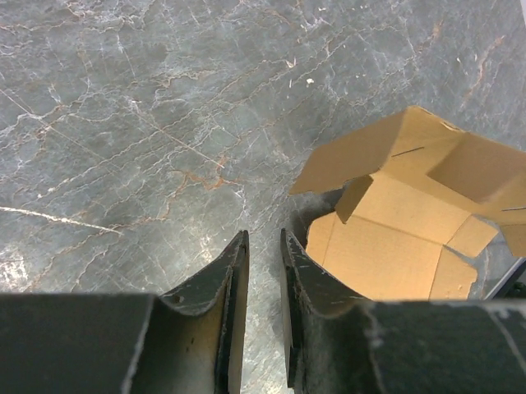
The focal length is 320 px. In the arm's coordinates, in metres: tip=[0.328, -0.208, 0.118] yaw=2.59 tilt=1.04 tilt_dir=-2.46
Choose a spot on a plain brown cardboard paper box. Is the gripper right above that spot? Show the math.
Plain brown cardboard paper box: at (399, 231)
Where the gripper would land: (194, 233)
Error right in the picture ≈ 0.223 m
Error up in the picture ≈ -0.002 m
Picture right, in the arm's axes = (cos(yaw), sin(yaw)) = (cos(2.59), sin(2.59)) = (-0.852, 0.524)
Picture up, in the arm's axes = (-sin(yaw), cos(yaw)) = (-0.524, -0.852)
Move = error right × picture right + error up × picture up = 0.223 × (-0.852, 0.524) + (-0.002) × (-0.524, -0.852) = (-0.189, 0.119) m
Target = tip + move = (0.328, -0.208) + (-0.189, 0.119) = (0.139, -0.089) m
Length of the move = √((-0.189)² + 0.119²) = 0.223 m
Lined up (within 0.02 m)? 0.223 ≥ 0.02, so no
